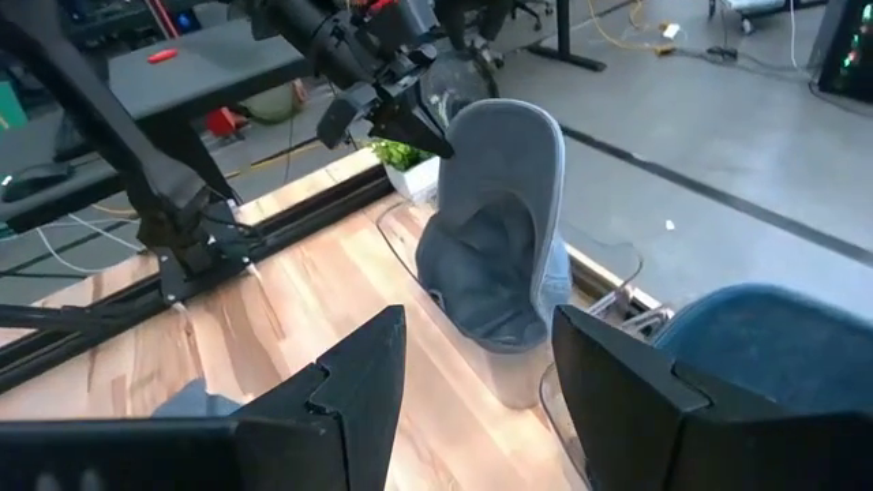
How far off is the gray fabric seen at 493,259 from the hand's fingertips?
A: 5.9 inches
B: 54.5 inches
C: 12.4 inches
D: 26.0 inches
C
